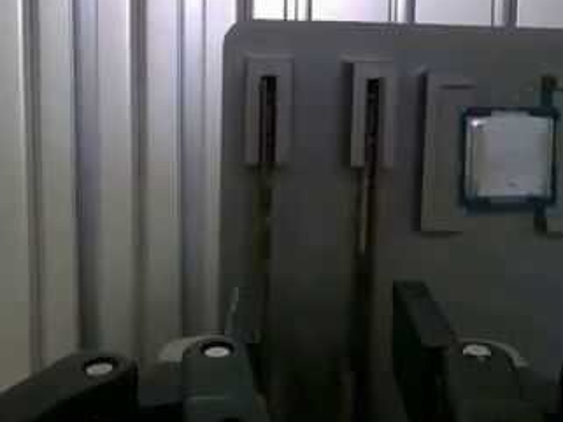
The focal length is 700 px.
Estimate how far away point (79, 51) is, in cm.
25.8
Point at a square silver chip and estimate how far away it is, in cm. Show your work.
Pixel: (509, 144)
Opposite edges: (463, 155), (553, 155)
Size in pixels = 553 − 463 = 90 px
True size ≈ 3.3 cm
Depth = focal length × true size / size in pixels = 700 × 3.3 / 90 = 25.7 cm
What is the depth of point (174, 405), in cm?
10.6
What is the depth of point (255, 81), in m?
0.236
